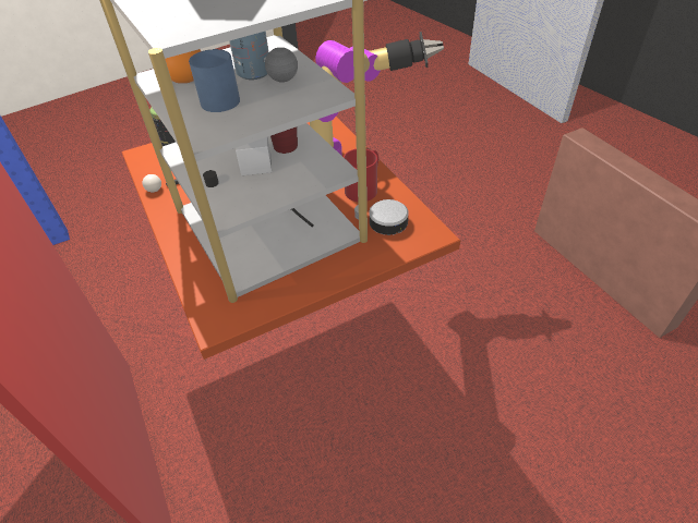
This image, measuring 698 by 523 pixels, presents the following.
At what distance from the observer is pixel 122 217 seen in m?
2.501

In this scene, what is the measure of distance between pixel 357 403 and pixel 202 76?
1.263m

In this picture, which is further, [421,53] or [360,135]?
[421,53]

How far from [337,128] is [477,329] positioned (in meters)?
0.980

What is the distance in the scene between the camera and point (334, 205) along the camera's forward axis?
3.838 feet

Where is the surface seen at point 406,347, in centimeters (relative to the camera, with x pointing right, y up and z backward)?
(21.2, -31.8, -192.4)

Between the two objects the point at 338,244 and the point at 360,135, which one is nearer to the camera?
the point at 360,135

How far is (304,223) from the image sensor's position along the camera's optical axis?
113.0cm

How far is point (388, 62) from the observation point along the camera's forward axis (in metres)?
1.383

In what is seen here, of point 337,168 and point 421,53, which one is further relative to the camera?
point 421,53

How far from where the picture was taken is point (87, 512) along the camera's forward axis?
1.559m

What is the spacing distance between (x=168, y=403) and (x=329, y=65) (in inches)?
50.15

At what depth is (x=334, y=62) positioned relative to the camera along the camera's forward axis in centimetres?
114.2

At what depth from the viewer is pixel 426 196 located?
8.266ft

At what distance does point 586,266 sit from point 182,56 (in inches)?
70.47

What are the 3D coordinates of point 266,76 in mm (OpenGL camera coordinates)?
(-148, 332, -931)

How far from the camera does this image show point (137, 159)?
4.417 ft
